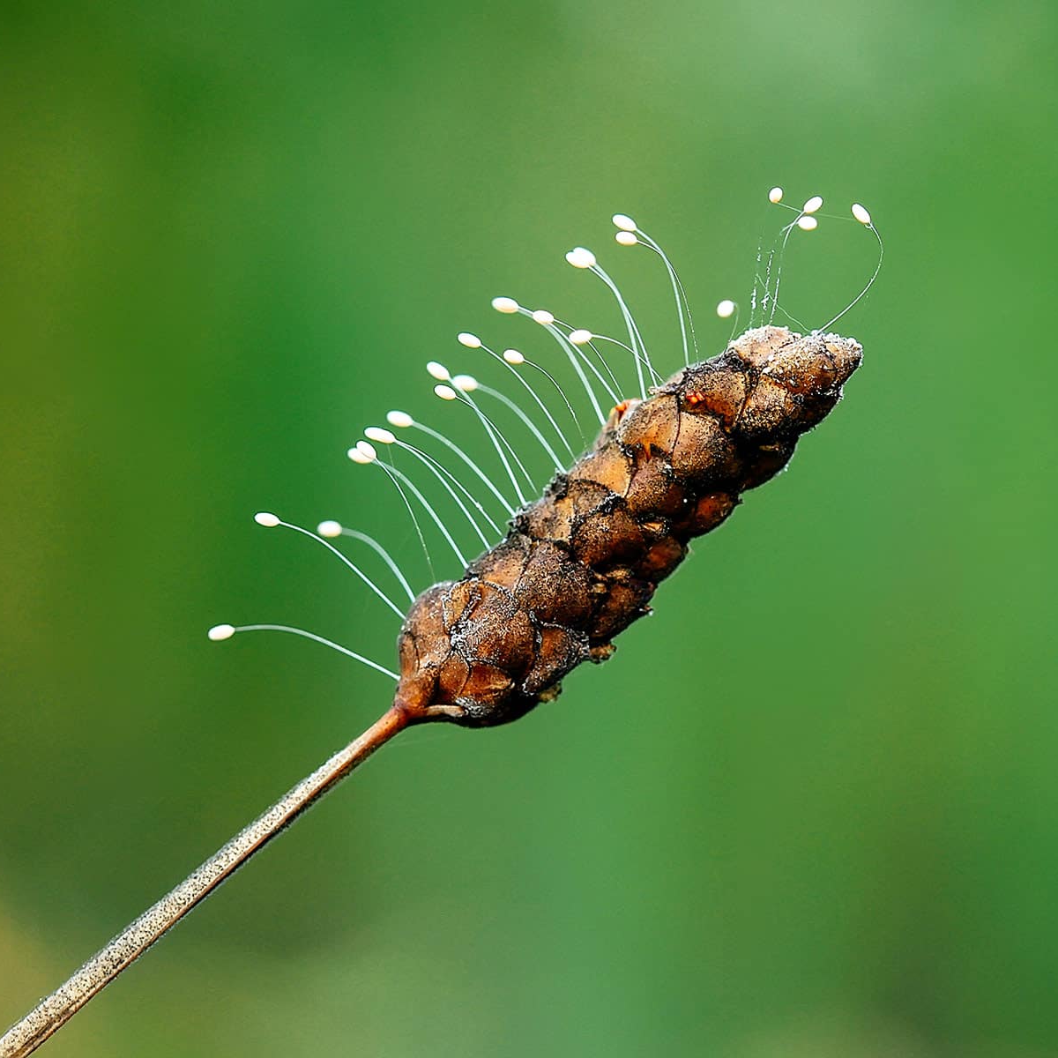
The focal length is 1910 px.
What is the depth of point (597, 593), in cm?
6.9
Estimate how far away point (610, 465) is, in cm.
6.9
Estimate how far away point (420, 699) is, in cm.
7.0
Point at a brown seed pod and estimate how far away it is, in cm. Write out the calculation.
Position in the image: (614, 526)
Edges: (407, 712), (835, 336)
Apparent size = sqrt((835 - 407)^2 + (712 - 336)^2) = 570 px
True size: about 2.1 cm
Depth = focal length * true size / apparent size = 1910 * 2.1 / 570 = 7.0 cm
